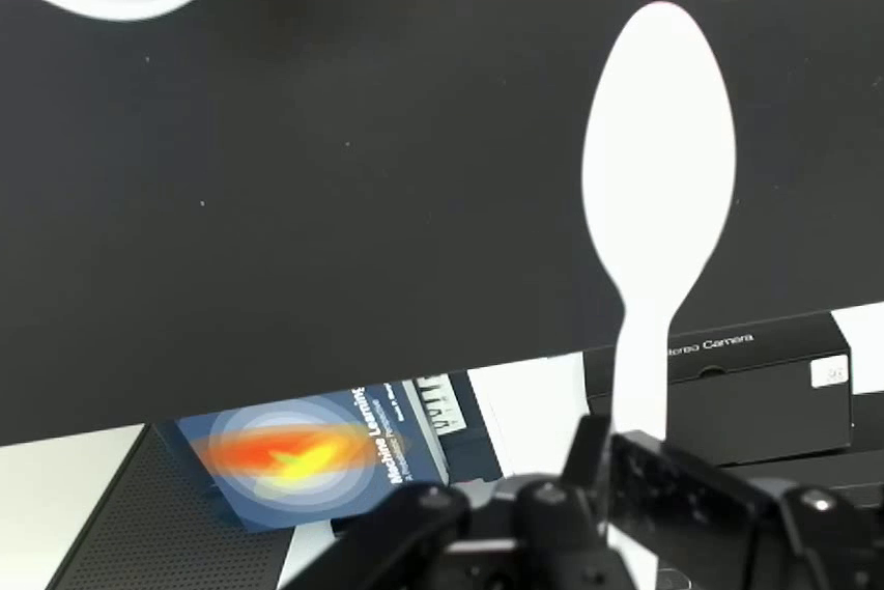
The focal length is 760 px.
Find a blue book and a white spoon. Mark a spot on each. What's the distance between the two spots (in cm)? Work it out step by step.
Blue book: at (304, 459), depth ≈ 79.8 cm
White spoon: at (659, 141), depth ≈ 18.5 cm
Gap across the image ≈ 26.7 cm
Depth gap = 79.8 − 18.5 = 61.3 cm
Total distance = √(gap across the image² + depth gap²) = √(26.7² + 61.3²) = 66.9 cm
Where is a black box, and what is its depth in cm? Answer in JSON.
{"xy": [760, 374], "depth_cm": 59.5}
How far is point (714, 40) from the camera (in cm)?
33.0
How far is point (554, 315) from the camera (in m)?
0.416
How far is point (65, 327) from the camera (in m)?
0.433
